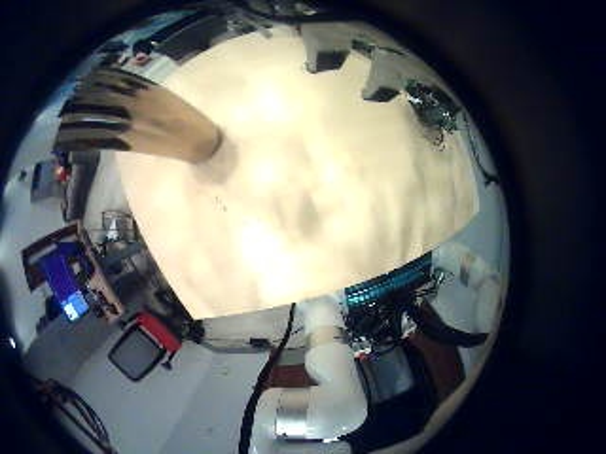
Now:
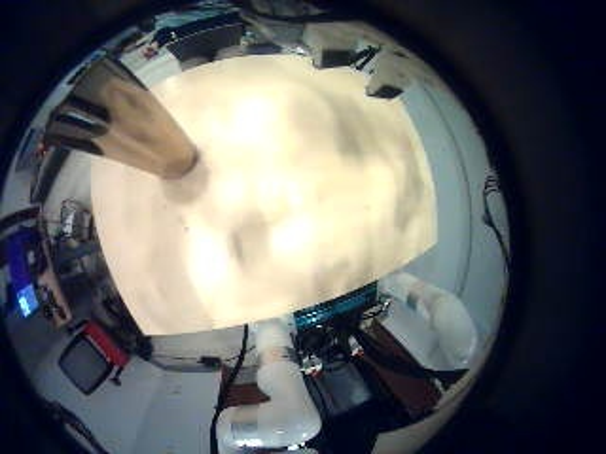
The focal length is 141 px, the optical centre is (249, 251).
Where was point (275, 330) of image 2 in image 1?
[325, 309]
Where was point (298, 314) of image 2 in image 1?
[349, 292]
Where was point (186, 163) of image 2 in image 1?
[212, 144]
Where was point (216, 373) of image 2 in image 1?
[263, 354]
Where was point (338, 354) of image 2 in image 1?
[387, 337]
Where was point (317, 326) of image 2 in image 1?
[368, 305]
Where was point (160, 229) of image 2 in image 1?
[199, 214]
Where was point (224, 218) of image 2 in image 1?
[261, 192]
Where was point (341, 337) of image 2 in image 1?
[393, 317]
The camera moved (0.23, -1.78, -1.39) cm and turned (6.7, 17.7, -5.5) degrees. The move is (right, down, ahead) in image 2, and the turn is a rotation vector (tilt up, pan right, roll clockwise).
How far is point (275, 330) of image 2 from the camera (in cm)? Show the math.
In image 1: (325, 309)
Lens distortion: too large to triangulate
Depth by eye ≈ 33.6 cm
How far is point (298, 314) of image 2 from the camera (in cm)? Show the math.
In image 1: (349, 292)
Lens distortion: too large to triangulate
Depth by eye ≈ 40.2 cm
